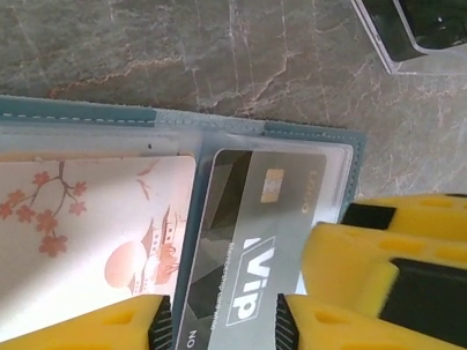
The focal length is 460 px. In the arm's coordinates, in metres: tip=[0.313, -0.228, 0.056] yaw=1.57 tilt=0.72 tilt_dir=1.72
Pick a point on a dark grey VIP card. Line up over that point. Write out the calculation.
Dark grey VIP card: pixel (246, 250)
Spot straight below the gripper: (141, 250)
Error right in the picture: about 0.036 m
Error up in the picture: about -0.015 m
Picture right, in the arm's axes = (cos(yaw), sin(yaw)) = (cos(1.57), sin(1.57)) = (0.001, 1.000)
Picture up, in the arm's axes = (-sin(yaw), cos(yaw)) = (-1.000, 0.001)
Move = error right * picture right + error up * picture up = 0.036 * (0.001, 1.000) + (-0.015) * (-1.000, 0.001) = (0.015, 0.036) m
Target = tip + move = (0.313, -0.228) + (0.015, 0.036) = (0.328, -0.192) m
Distance to move = sqrt(0.015^2 + 0.036^2) = 0.039 m
Lined up to begin with (within 0.02 m)? 0.039 >= 0.02, so no
